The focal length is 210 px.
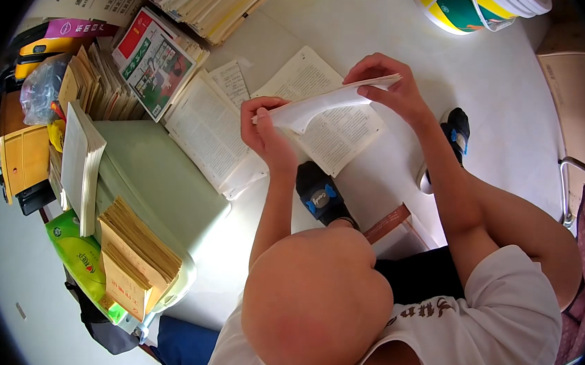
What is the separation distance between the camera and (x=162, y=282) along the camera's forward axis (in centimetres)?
31.1

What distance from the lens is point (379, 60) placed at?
0.256 meters

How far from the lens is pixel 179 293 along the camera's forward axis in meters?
0.411

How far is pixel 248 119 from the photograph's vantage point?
0.290 metres

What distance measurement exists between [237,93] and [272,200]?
1.229 ft

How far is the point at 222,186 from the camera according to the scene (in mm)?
657

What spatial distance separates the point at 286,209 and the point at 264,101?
0.191 meters

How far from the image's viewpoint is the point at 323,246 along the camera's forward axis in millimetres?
205

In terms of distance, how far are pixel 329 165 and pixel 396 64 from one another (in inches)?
13.98

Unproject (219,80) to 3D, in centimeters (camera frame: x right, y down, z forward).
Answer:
(-22.4, -30.8, 56.6)

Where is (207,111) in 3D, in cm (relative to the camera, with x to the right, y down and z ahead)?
(-26.2, -21.6, 59.3)

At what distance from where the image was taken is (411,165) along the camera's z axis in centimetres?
56.7

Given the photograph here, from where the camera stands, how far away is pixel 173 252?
34.0cm

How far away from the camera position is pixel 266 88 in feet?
1.819

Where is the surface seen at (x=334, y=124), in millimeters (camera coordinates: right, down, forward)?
(112, -157, 557)

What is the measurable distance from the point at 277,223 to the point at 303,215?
0.313m
